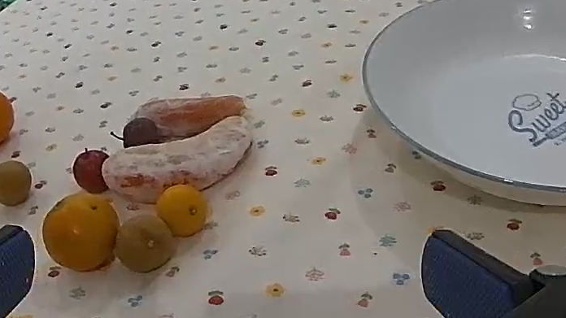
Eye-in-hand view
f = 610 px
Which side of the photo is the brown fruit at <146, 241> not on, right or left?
right
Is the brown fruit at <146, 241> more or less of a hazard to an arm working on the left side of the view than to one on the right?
more
